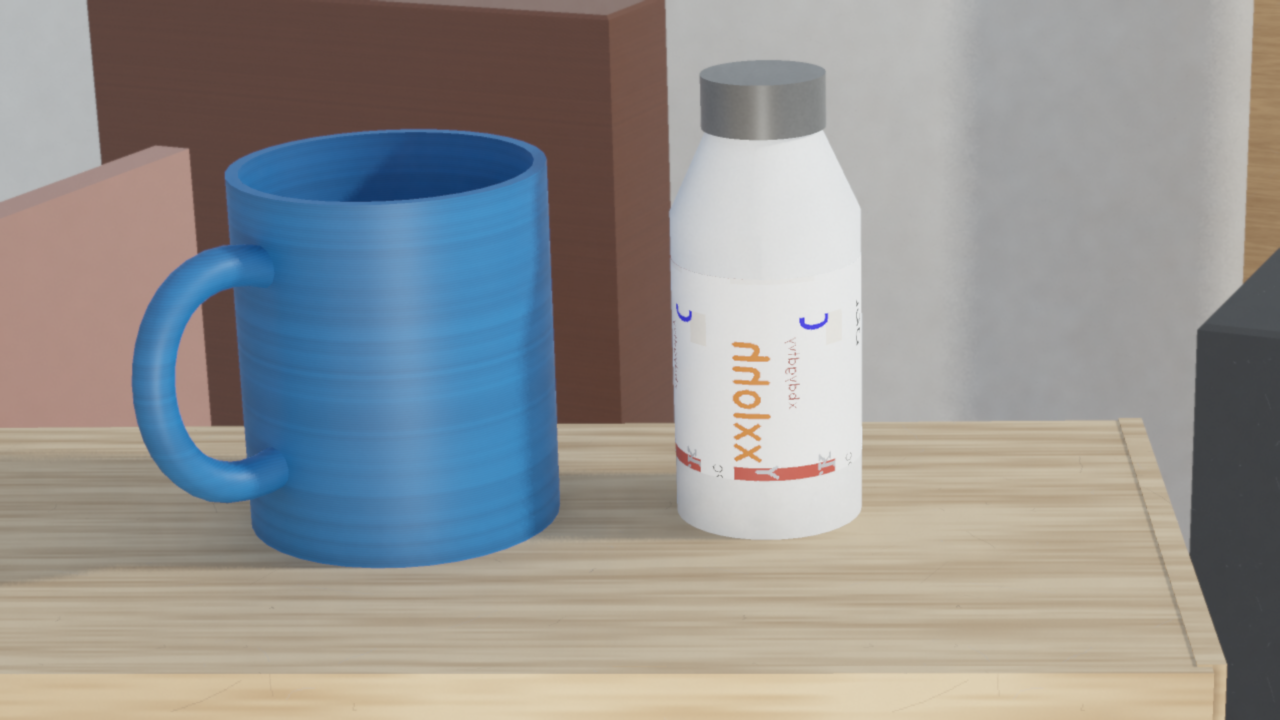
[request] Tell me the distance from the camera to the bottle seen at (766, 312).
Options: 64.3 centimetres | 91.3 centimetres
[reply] 64.3 centimetres
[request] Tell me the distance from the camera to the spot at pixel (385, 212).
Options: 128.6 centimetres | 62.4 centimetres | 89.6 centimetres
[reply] 62.4 centimetres
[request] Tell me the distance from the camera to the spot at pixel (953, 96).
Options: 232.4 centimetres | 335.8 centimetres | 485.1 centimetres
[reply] 335.8 centimetres
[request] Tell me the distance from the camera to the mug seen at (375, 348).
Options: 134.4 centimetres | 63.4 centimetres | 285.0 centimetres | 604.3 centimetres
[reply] 63.4 centimetres
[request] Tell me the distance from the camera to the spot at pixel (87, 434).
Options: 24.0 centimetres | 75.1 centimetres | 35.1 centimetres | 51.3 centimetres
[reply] 75.1 centimetres
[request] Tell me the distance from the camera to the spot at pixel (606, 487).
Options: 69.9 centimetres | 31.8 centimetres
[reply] 69.9 centimetres
